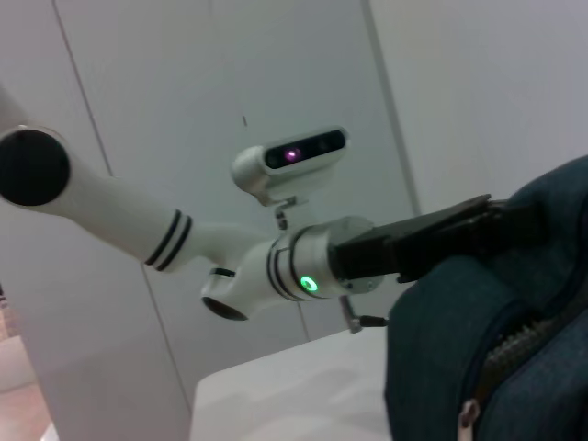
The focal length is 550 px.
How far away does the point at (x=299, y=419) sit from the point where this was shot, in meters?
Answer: Depth: 0.502 meters.
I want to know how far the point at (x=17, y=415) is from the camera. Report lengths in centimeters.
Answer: Close to 201.3 centimeters.
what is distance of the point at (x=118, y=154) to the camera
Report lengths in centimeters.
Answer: About 140.1 centimeters.
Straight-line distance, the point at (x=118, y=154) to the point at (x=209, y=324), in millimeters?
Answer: I'd say 494 millimeters.
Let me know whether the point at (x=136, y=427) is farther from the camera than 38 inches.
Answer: Yes
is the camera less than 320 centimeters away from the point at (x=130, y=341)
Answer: Yes
